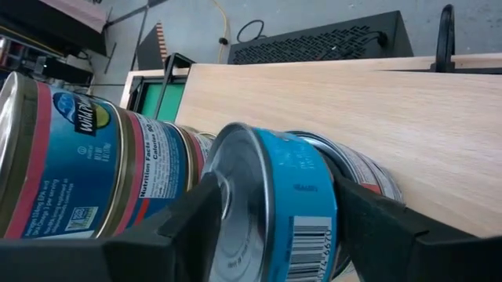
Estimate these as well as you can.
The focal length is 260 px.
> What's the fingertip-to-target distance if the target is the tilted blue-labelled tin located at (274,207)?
1.0in
